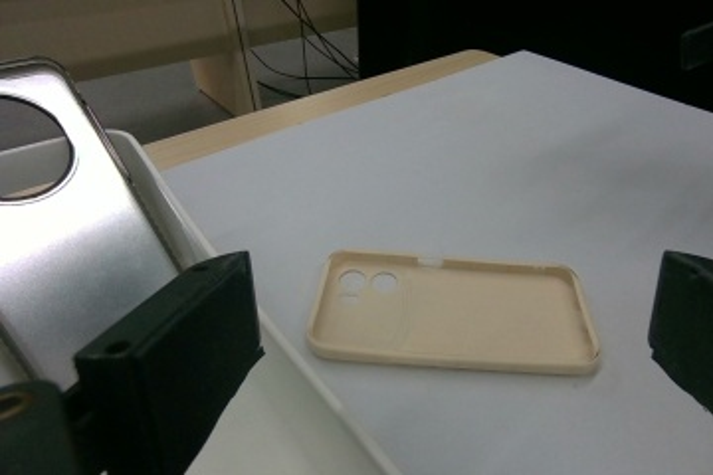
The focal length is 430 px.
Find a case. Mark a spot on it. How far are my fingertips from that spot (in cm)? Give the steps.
Where the fingertips would meet: pixel (456, 266), depth ≈ 11.4 cm
Case: pixel (456, 315), depth ≈ 26.6 cm
Forward = object depth − fingertip depth = 26.6 − 11.4 = 15.2 cm
Right of the fingertips ≈ 1.3 cm
Down from the fingertips ≈ 4.0 cm
Total distance = √(forward² + right² + down²) = √(15.2² + 1.3² + 4.0²) = 15.8 cm
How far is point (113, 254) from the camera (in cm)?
22.6
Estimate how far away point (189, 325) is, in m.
0.069
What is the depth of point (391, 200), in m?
0.355
